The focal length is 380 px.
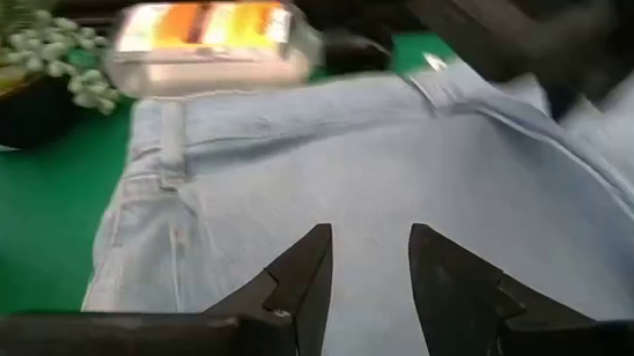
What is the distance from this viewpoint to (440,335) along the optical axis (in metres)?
0.084

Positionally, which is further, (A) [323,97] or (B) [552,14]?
(A) [323,97]

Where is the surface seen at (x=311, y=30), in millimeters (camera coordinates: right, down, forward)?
(-4, -121, 308)

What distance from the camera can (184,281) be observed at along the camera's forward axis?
0.581 feet

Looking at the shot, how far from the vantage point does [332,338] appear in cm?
16.4

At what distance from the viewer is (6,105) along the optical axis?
247 millimetres

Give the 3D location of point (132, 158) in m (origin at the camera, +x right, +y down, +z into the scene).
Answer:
(-0.107, -0.011, 0.220)

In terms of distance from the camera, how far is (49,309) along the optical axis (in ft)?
0.697

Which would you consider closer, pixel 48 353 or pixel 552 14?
pixel 48 353

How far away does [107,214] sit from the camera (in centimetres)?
21.0

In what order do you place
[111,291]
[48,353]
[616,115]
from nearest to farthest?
[48,353]
[111,291]
[616,115]

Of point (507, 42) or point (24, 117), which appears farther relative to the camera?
point (24, 117)

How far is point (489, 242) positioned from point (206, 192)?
0.150m

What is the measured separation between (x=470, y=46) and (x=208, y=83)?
8.83 inches

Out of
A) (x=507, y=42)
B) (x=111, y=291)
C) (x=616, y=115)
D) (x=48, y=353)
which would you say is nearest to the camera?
(x=48, y=353)

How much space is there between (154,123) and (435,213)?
0.170 metres

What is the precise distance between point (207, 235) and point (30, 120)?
0.178 meters

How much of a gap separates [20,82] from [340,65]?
0.727 ft

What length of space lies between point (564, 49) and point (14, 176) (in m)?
0.335

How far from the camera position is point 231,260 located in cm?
18.4

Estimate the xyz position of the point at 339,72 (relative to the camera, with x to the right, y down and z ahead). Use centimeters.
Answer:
(1.9, -8.8, 31.1)

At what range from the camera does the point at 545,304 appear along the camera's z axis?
0.062 m

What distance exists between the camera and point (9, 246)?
0.779 ft
